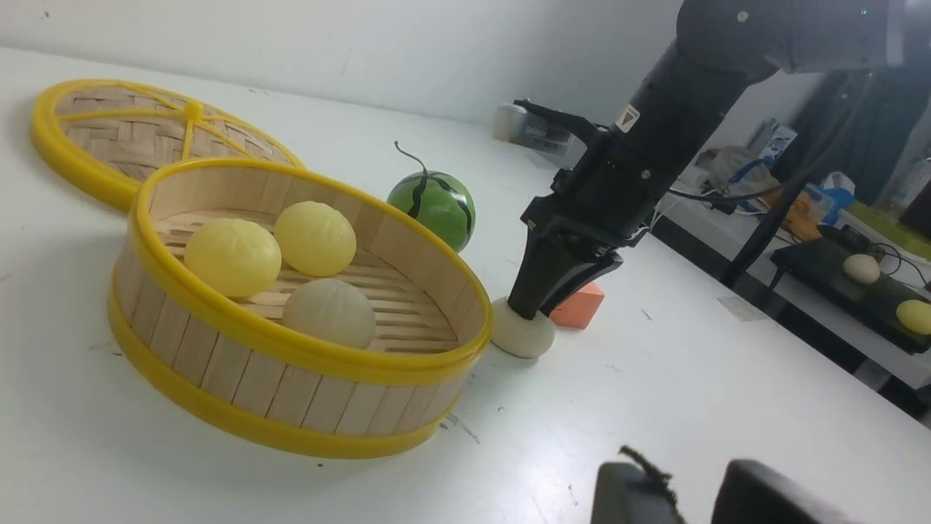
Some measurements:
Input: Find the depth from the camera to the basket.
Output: Roughly 37.9 centimeters.
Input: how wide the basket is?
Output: Best guess: 20.0 centimeters.
